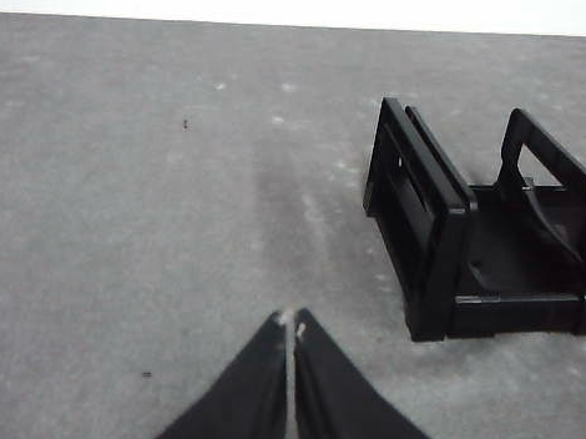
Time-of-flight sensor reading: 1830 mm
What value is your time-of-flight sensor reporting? My time-of-flight sensor is reporting 1830 mm.
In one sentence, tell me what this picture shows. A black rack-like object sits on a worn grey surface, with the dark fingers of my gripper visible at the bottom.
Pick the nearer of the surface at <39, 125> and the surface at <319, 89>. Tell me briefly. The surface at <39, 125> is in front.
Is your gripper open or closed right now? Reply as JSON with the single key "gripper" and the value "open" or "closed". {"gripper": "closed"}
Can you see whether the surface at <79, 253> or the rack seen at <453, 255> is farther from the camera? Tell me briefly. It's the surface at <79, 253>.
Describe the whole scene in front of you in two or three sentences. I'm looking across a mostly bare grey surface with pale scuffs and a few small dark specks. On the right is a black, rack-like object with upright sides and a flat base, partly cut off by the edge of the view. My dark gripper fingers reach in from the bottom, and a strip of bright white runs along the top.
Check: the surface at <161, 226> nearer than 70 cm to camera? Yes.
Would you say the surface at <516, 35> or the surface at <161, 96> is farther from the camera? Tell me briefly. The farther one is the surface at <516, 35>.
